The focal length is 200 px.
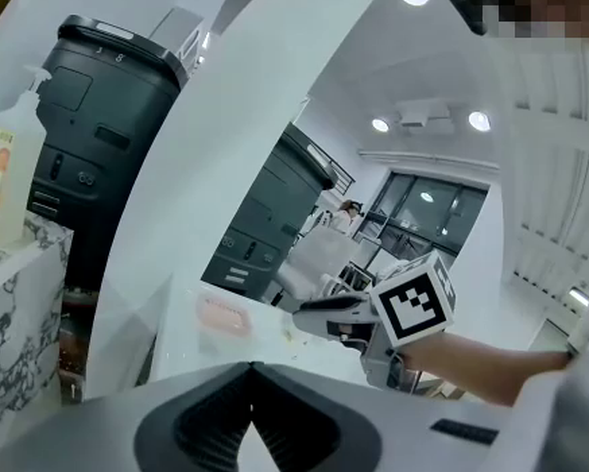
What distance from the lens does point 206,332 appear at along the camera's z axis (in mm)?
329

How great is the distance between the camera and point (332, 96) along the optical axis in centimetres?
562.3

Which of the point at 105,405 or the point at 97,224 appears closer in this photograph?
the point at 105,405

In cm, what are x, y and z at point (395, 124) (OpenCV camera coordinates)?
(295.7, -317.3, 551.8)

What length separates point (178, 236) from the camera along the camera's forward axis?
380 mm

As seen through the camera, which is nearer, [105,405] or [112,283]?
[105,405]

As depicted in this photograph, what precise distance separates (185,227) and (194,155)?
14.6 cm

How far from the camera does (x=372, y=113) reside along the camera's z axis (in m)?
5.66

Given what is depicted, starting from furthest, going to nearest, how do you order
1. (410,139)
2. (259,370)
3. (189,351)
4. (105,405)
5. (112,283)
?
1. (410,139)
2. (112,283)
3. (189,351)
4. (259,370)
5. (105,405)

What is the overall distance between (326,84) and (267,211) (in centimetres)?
624.9

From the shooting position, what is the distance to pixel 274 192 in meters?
0.80

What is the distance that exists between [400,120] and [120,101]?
6.47 m

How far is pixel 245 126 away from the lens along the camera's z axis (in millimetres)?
379

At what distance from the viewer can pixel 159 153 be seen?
0.32 metres

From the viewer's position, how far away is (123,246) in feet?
1.07

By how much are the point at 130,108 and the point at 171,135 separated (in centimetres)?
40.1

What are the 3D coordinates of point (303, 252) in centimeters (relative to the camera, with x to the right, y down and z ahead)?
(8.0, 13.7, 168.8)
